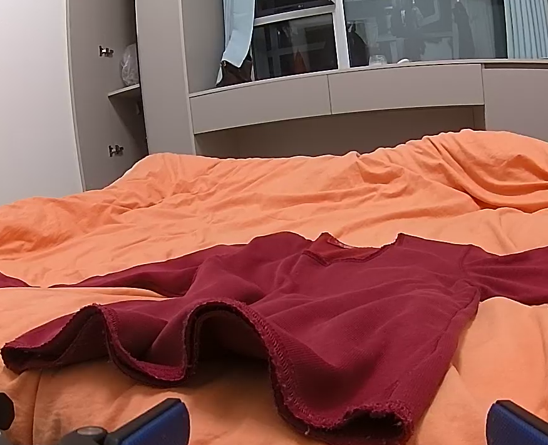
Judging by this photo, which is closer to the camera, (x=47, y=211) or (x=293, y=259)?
(x=293, y=259)

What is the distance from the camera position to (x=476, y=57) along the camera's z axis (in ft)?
8.241

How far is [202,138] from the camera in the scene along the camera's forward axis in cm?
226.2

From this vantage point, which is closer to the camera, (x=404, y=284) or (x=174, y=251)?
(x=404, y=284)

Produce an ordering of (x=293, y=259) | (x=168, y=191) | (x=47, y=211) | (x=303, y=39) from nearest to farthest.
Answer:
(x=293, y=259) → (x=47, y=211) → (x=168, y=191) → (x=303, y=39)

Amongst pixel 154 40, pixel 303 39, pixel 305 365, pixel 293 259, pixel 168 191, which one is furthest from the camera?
pixel 303 39

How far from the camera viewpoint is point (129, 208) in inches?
52.44

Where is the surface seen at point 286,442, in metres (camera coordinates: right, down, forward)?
(0.004, 0.096, 0.187)

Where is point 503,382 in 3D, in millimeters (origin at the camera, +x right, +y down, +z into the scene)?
(118, 81, 209)

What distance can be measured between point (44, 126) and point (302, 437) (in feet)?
7.219

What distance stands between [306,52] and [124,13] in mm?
1128

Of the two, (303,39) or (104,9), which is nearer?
(104,9)

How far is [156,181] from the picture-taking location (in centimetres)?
149.4

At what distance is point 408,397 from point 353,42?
2.784m

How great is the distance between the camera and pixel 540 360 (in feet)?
0.746

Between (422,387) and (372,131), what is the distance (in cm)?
197.4

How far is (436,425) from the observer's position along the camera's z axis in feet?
0.570

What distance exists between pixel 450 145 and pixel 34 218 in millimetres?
1018

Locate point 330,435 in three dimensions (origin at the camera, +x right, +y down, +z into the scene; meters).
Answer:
(0.023, 0.091, 0.183)

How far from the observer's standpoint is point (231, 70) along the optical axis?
2.274 metres

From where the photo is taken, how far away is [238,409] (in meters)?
0.214

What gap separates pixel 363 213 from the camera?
91.9cm

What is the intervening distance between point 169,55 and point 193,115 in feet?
1.136
